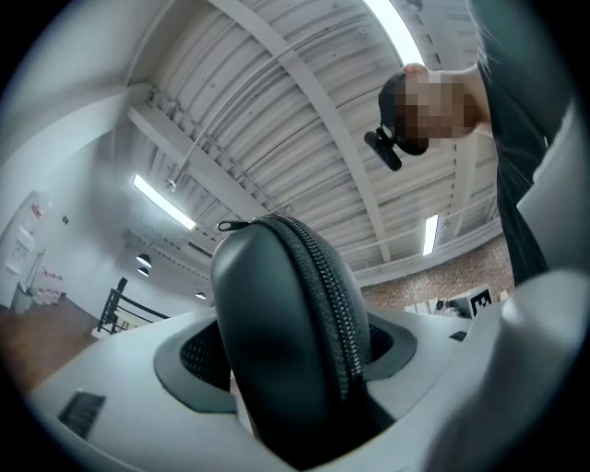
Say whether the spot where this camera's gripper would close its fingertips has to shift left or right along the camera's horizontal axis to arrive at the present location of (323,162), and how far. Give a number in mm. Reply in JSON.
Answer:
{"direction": "right", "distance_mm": 380}

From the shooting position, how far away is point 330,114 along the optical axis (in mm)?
1033

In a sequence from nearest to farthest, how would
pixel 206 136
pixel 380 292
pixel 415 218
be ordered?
pixel 206 136 < pixel 415 218 < pixel 380 292

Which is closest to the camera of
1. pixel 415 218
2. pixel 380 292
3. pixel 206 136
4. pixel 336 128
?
pixel 336 128

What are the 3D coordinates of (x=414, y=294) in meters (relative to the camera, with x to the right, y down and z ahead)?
(2.876, 1.442, 2.552)

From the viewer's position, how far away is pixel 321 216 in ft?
8.07

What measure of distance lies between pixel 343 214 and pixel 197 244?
3.32 metres

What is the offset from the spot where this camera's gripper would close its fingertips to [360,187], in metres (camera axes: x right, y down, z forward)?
(0.836, -0.644, 1.495)

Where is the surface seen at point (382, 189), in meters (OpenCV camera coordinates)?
(1.380, -0.704, 1.910)

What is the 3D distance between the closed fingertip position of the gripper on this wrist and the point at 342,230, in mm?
2765

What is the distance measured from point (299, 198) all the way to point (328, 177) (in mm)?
580

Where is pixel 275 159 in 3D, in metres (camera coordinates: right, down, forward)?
(-0.251, -1.000, 1.727)

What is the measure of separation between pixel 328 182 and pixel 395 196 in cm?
119.4

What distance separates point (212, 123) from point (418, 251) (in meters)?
4.62

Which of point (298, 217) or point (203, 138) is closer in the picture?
point (203, 138)

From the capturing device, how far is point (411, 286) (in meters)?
2.69

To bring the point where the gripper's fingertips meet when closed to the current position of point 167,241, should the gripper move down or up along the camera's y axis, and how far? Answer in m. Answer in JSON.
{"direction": "down", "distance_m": 0.169}

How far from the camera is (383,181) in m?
1.80

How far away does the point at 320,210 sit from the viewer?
2.37 meters

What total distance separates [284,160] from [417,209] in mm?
2500

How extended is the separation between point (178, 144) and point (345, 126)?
1967 millimetres

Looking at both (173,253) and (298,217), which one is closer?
(298,217)

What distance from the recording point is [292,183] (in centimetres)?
200.2

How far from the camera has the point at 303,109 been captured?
122.1 centimetres

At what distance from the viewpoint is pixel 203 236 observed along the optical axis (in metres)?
3.14

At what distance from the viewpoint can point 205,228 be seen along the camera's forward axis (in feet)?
9.79
